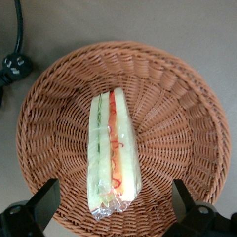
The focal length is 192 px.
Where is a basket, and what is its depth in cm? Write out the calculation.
Location: (184, 103)
Edge pixels: (16, 139), (230, 139)
Size in the image = 230 - 16 = 214 px
Actual size ≈ 28.8 cm
Depth = focal length * actual size / size in the image = 192 * 28.8 / 214 = 25.8 cm
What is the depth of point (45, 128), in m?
0.292
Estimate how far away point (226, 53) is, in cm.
27.2
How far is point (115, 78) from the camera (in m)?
0.280
